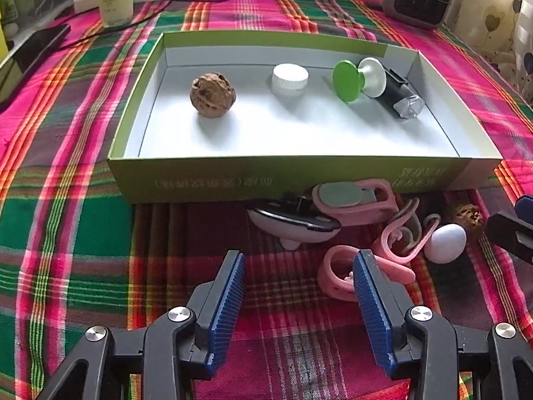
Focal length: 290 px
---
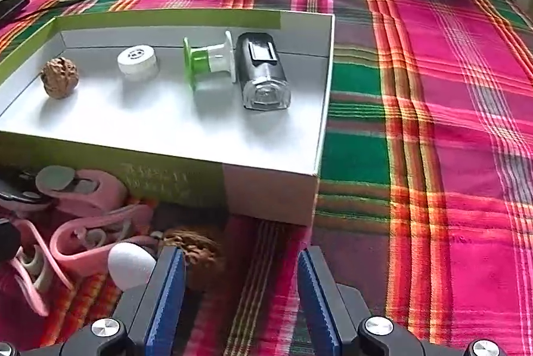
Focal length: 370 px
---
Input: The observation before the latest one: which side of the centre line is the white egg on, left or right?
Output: right
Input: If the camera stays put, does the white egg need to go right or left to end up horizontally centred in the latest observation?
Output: right
